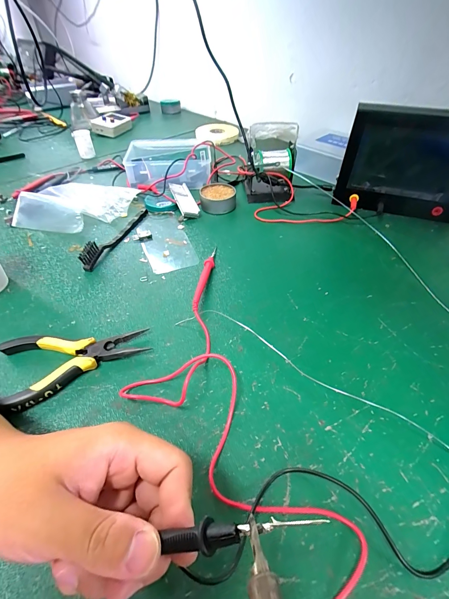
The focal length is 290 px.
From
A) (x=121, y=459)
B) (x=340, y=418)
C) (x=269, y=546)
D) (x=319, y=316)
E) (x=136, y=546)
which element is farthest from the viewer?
(x=319, y=316)

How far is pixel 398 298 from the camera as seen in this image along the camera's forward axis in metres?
0.373

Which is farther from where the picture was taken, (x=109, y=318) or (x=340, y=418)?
(x=109, y=318)

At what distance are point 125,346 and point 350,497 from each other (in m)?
0.250

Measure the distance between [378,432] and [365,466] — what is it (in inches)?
1.34

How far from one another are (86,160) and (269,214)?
18.85 inches

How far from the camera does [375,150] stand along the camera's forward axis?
0.458 m

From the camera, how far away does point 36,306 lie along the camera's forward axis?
1.200ft

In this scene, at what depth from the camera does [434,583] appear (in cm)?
19.4

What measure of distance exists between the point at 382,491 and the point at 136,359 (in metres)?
0.250

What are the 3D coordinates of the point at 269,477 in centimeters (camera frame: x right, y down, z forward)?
(3.7, 14.4, 23.6)

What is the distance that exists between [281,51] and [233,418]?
70.5 cm

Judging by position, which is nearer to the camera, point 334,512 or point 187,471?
point 187,471

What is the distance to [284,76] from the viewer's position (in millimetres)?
657

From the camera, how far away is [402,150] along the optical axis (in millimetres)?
463

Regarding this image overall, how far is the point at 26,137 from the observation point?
0.804m

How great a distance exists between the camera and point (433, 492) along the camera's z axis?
0.230 meters

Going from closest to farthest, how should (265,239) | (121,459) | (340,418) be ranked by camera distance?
1. (121,459)
2. (340,418)
3. (265,239)

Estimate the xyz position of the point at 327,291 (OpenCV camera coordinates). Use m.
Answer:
(0.136, -0.010, 0.385)

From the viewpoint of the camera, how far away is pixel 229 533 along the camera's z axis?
128mm

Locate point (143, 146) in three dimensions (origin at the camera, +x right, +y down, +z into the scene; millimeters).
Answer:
(-177, -334, 638)

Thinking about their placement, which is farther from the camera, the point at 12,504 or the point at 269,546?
the point at 269,546

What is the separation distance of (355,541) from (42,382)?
29.0 centimetres
